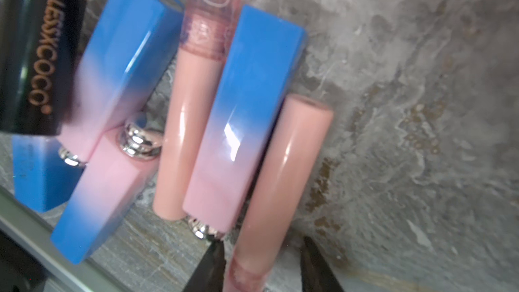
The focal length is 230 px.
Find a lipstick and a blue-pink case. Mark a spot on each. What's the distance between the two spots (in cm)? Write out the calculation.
Lipstick: at (282, 168), depth ≈ 7.4 cm
Blue-pink case: at (243, 105), depth ≈ 7.0 cm
Gap across the image ≈ 2.2 cm
Depth gap = 7.4 - 7.0 = 0.4 cm
Distance = √(gap across the image² + depth gap²) = √(2.2² + 0.4²) = 2.2 cm
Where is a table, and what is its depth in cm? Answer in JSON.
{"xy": [443, 98], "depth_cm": 7.1}
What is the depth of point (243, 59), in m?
0.07
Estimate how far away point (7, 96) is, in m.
0.07
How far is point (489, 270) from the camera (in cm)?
7.9
